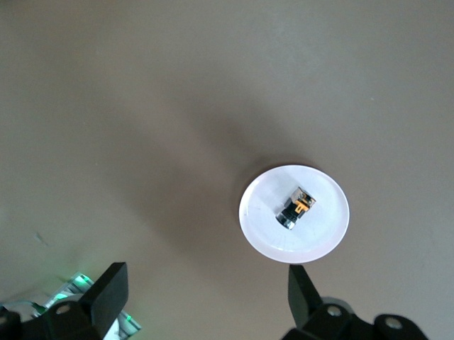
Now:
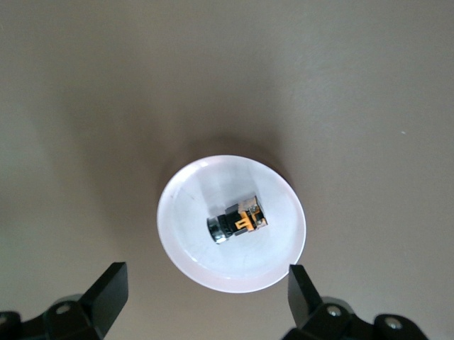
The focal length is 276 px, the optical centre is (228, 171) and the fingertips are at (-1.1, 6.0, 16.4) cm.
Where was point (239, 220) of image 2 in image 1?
[296, 207]
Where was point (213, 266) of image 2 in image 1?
[296, 247]
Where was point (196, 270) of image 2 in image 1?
[285, 255]
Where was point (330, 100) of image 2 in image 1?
[314, 104]
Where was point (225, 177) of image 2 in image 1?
[273, 184]
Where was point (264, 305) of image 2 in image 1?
[344, 258]
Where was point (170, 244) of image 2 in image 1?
[260, 246]
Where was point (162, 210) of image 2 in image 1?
[243, 226]
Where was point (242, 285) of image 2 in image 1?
[321, 250]
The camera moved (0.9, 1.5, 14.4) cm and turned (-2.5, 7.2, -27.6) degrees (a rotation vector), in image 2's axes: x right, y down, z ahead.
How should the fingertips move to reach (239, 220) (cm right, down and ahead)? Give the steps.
In image 1: (296, 207)
Lens distortion: small
Without the rotation = (296, 207) rotated by (2.5, -7.2, 27.6) degrees = (240, 213)
Parallax in y = 213 - 220 = -7 px, too small to triangulate
Estimated depth ~ 31.1 cm
Right of the camera = (x - centre x) * depth / focal length = (239 - 228) * 31.1 / 276 = 1.2 cm
Down from the camera = (y - centre y) * depth / focal length = (220 - 171) * 31.1 / 276 = 5.5 cm
From the fingertips = (right, down, depth) - fingertips = (1.2, 5.5, 31.1) - (-1.1, 6.0, 16.4) = (2.3, -0.5, 14.7) cm
Between the fingers? no
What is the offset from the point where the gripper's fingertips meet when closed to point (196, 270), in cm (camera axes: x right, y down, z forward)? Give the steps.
In image 1: (285, 255)
Lens distortion: small
Without the rotation = (285, 255) rotated by (2.5, -7.2, 27.6) degrees = (209, 250)
Parallax in y = 250 - 270 = -20 px
Pixels from centre = 250 - 171 = 79 px
Depth = (focal length * move down - pixels from centre * move ahead) / parallax = (276 * 1.5 - 79 * 14.4) / (-20) = (414 - 1137.6) / (-20) = -723.6 / (-20) = 36.2 cm
Right of the camera ~ -4.3 cm
Down from the camera ~ 13.2 cm
From the fingertips = (right, down, depth) - fingertips = (-4.3, 13.2, 36.2) - (-1.1, 6.0, 16.4) = (-3.2, 7.2, 19.8) cm
Between the fingers? no
